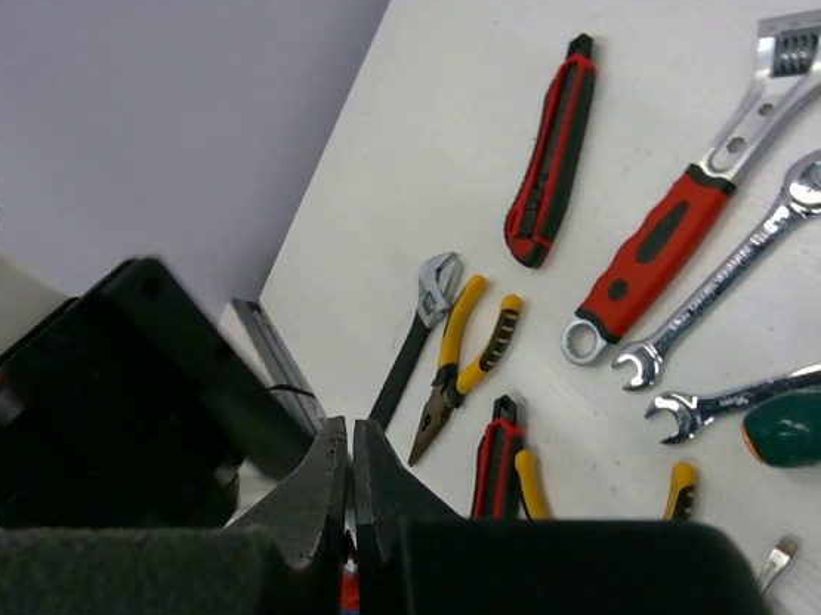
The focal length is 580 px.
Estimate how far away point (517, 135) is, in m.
0.445
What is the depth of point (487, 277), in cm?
44.9
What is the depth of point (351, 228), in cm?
60.9
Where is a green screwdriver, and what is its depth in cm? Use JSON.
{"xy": [783, 426], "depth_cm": 25.8}
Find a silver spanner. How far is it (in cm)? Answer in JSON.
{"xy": [796, 204], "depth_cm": 28.9}
